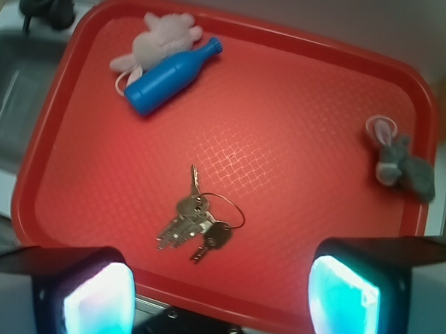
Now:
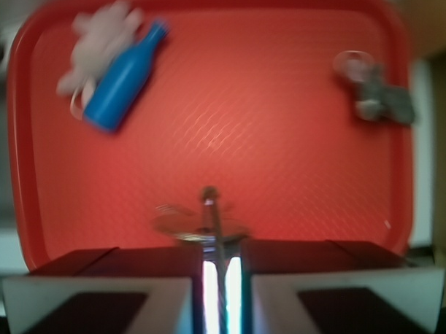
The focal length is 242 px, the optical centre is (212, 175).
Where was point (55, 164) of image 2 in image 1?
[79, 129]
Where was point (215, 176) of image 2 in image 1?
[221, 190]
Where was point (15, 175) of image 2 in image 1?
[39, 125]
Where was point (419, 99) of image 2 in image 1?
[439, 181]
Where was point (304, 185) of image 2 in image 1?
[306, 228]
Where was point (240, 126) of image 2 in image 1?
[260, 151]
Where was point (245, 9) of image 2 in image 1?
[296, 53]
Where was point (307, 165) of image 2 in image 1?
[314, 210]
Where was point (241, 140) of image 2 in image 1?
[258, 164]
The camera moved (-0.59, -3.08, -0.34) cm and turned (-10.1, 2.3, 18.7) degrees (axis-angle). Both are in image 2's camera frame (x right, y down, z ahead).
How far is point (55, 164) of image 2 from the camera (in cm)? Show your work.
Same point in image 1: (79, 129)
Lens distortion: too large to triangulate
Estimated depth ≈ 24.6 cm
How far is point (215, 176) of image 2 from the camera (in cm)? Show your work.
Same point in image 1: (221, 190)
Lens distortion: small
Corrected for the turn = (221, 190) rotated by (10.1, -2.3, -18.7) degrees = (209, 146)
Disparity in y = 146 - 176 = -30 px
Pixels from centre = 146 - 175 = -29 px
Depth = (focal length * move down - pixels from centre * move ahead) / disparity = (242 * (-3.08) - (-29) * (-0.34)) / (-30) = (-745.36 - 9.86) / (-30) = -755.22 / (-30) = 25.2 cm
